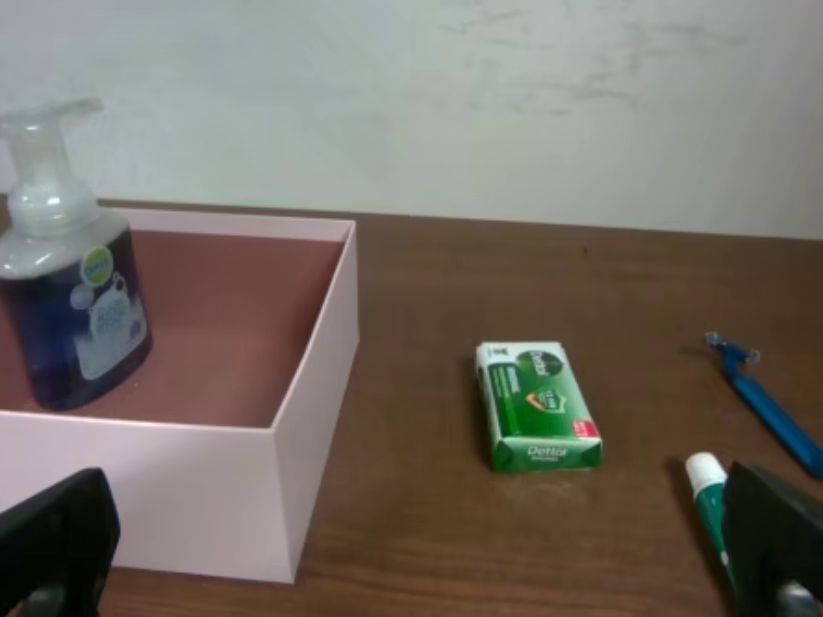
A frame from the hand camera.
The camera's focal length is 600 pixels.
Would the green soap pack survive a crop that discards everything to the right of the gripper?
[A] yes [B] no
B
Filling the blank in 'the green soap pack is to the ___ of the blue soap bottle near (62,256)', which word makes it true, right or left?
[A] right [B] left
A
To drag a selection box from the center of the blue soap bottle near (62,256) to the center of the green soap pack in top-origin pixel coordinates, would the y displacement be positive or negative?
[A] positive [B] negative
A
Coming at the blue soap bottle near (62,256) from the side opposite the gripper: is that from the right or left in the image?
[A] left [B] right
A
